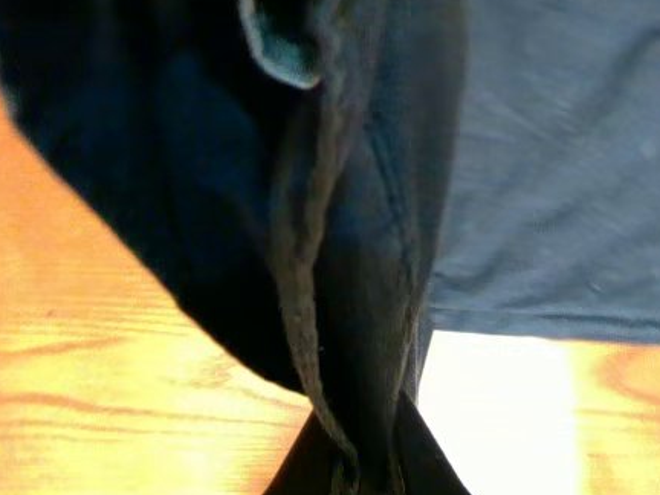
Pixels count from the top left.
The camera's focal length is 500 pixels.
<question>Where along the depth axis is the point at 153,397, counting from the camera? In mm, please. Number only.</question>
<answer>413</answer>
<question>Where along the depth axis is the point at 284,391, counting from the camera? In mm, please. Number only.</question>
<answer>393</answer>
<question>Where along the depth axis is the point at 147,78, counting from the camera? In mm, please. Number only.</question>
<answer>323</answer>
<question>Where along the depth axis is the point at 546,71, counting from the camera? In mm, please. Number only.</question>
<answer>293</answer>
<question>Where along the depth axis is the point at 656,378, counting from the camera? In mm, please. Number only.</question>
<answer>344</answer>
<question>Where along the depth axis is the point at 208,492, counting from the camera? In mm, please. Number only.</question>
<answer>437</answer>
